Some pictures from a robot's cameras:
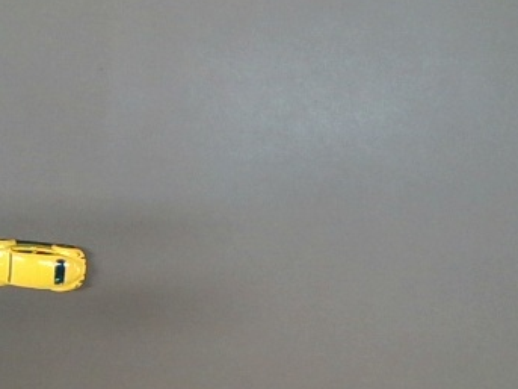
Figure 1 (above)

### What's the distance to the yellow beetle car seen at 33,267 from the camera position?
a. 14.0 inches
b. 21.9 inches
b

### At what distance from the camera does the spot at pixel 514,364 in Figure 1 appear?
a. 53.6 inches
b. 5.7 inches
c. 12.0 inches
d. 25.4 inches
d

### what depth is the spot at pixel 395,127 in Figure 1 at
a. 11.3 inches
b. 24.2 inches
b

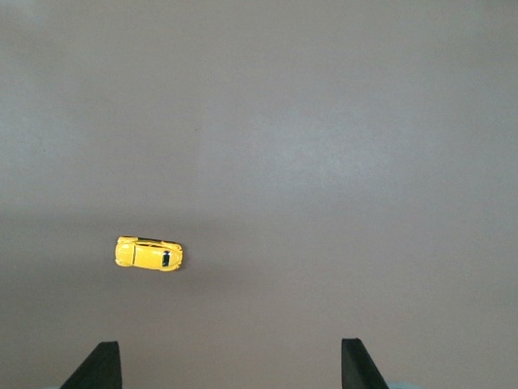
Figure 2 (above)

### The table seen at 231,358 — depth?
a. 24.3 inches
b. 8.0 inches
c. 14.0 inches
a

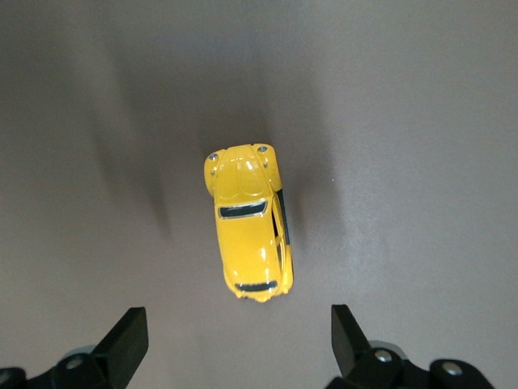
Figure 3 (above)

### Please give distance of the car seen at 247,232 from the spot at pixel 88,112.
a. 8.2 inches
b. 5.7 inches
b

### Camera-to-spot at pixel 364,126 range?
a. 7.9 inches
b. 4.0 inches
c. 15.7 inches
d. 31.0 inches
a

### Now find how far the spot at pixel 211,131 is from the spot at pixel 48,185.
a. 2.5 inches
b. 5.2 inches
b

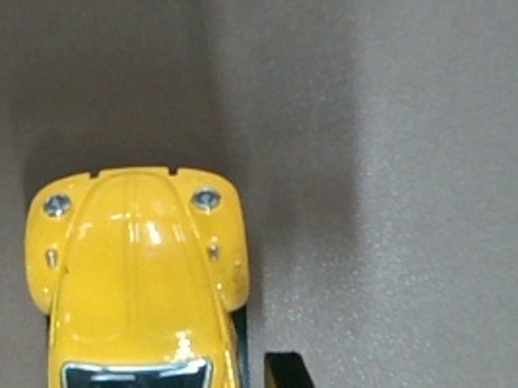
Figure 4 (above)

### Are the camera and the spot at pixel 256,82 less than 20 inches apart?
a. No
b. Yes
b

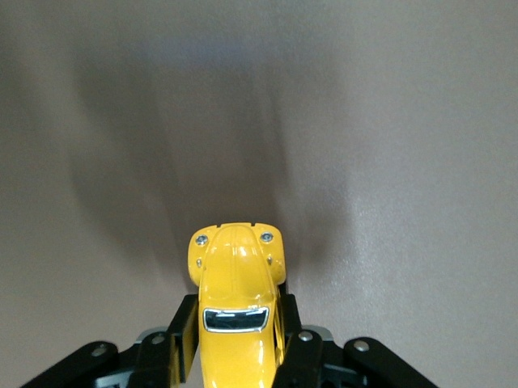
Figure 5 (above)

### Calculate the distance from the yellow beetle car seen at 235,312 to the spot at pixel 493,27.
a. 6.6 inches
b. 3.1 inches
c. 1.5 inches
a

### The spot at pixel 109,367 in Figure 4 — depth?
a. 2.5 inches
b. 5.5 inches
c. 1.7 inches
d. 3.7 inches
b

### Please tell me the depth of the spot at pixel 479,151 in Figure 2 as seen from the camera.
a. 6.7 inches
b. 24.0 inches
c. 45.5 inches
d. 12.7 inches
b

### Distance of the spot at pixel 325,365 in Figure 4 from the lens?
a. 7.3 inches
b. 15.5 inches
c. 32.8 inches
a

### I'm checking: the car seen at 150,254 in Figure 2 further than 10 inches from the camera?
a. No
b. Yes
b

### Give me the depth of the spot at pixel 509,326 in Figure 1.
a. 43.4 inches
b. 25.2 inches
b

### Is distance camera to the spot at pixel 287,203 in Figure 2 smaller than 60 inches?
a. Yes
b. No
a

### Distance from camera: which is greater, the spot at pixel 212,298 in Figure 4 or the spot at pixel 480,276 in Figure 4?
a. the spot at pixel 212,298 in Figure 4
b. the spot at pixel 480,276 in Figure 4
b

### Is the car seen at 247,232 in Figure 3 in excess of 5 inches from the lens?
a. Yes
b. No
a

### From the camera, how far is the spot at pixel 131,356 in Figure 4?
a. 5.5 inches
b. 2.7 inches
a

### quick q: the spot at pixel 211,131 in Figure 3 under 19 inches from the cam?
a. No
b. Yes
b

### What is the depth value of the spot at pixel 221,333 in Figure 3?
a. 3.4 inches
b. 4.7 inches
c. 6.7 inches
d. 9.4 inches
d

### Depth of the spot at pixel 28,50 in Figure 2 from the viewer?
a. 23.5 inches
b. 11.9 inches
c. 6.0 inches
a

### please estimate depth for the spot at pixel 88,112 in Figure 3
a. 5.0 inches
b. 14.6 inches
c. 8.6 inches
c

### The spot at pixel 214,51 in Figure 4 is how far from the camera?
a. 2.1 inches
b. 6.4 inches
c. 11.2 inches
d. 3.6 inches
b

